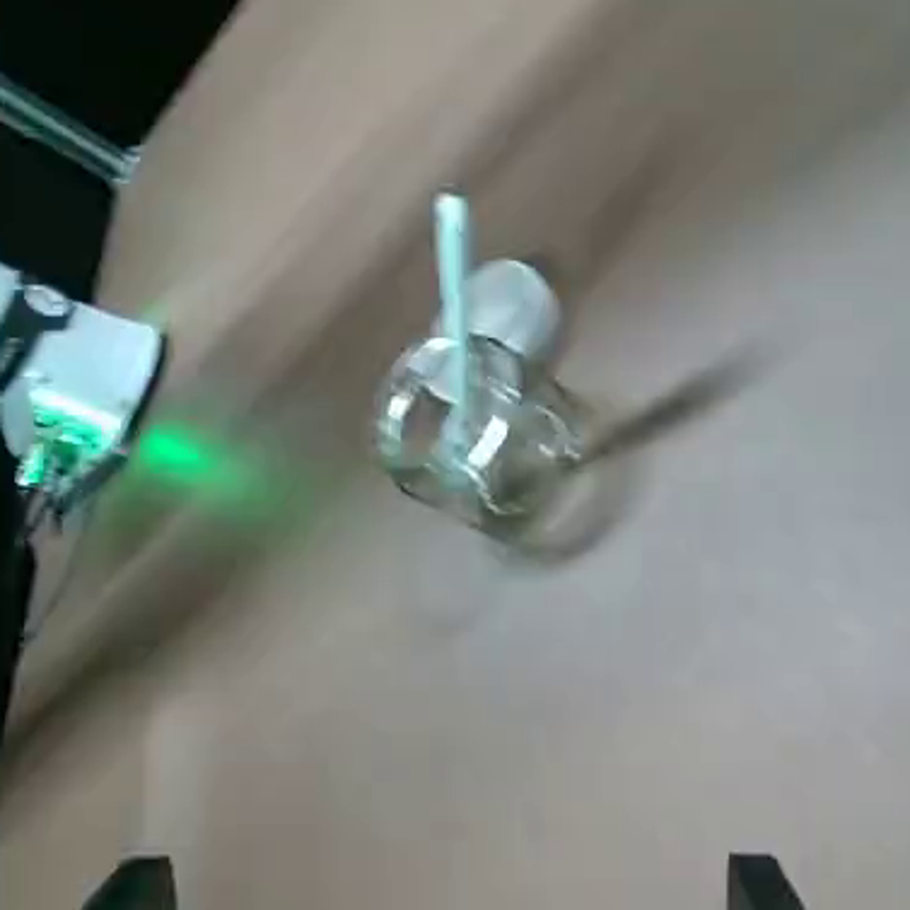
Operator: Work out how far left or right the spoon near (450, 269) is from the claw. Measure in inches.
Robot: left by 0.7in
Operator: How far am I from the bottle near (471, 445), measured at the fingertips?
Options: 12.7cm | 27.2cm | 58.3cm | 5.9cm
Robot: 27.2cm
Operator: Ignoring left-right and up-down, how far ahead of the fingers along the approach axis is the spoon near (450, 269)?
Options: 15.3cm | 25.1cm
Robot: 25.1cm
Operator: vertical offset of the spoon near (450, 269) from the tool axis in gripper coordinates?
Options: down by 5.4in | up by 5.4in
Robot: up by 5.4in
